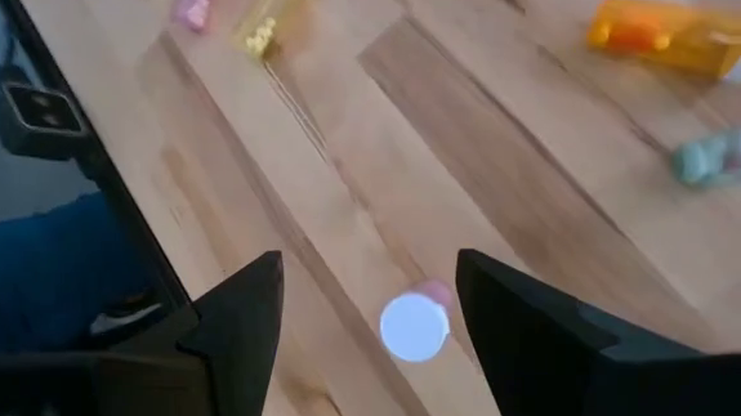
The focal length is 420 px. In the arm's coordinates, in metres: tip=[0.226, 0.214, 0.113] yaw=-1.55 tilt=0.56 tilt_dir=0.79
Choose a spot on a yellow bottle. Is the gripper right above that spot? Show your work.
Yellow bottle: at (684, 37)
Spot straight below the gripper: (448, 236)
Gap right in the image ≈ 0.104 m
Gap up in the image ≈ 0.092 m
Image right, in the arm's axes = (cos(yaw), sin(yaw)) = (cos(-1.55), sin(-1.55)) = (0.021, -1.000)
Image up, in the arm's axes = (-sin(yaw), cos(yaw)) = (1.000, 0.021)
Move = gap right × image right + gap up × image up = 0.104 × (0.021, -1.000) + 0.092 × (1.000, 0.021) = (0.094, -0.102) m
Goal = tip + move = (0.226, 0.214) + (0.094, -0.102) = (0.320, 0.112) m
Distance to move = √(0.094² + (-0.102)²) = 0.139 m
Lined up (within 0.02 m)? 0.139 ≥ 0.02, so no
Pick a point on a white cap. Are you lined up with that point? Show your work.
White cap: at (413, 317)
Spot straight below the gripper: (448, 236)
Gap right in the image ≈ -0.005 m
Gap up in the image ≈ -0.029 m
Image right, in the arm's axes = (cos(yaw), sin(yaw)) = (cos(-1.55), sin(-1.55)) = (0.021, -1.000)
Image up, in the arm's axes = (-sin(yaw), cos(yaw)) = (1.000, 0.021)
Move = gap right × image right + gap up × image up = -0.005 × (0.021, -1.000) + (-0.029) × (1.000, 0.021) = (-0.029, 0.004) m
Goal = tip + move = (0.226, 0.214) + (-0.029, 0.004) = (0.197, 0.218) m
Distance to move = √((-0.029)² + 0.004²) = 0.029 m
Lined up (within 0.02 m)? 0.029 ≥ 0.02, so no
